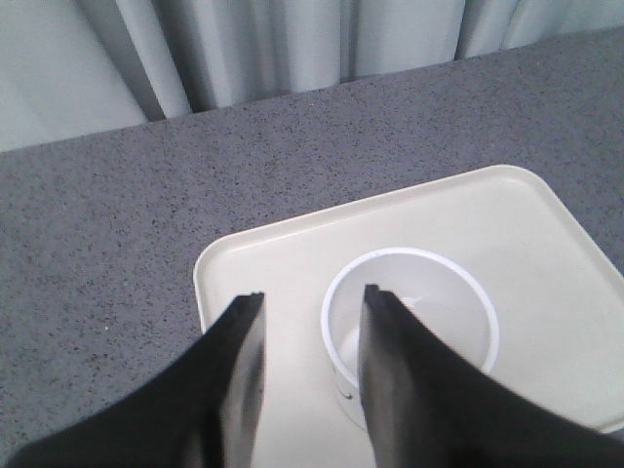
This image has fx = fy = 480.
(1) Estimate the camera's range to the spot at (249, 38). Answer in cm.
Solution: 49.8 centimeters
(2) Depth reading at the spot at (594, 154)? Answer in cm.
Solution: 44.8 centimeters
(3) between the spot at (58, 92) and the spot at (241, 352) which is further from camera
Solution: the spot at (58, 92)
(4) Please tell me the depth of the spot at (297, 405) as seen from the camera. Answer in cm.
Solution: 31.7 centimeters
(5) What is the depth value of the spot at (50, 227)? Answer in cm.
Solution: 42.1 centimeters
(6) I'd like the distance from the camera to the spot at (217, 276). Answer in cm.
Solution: 38.0 centimeters
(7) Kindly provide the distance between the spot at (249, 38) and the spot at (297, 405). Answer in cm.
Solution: 36.1 centimeters
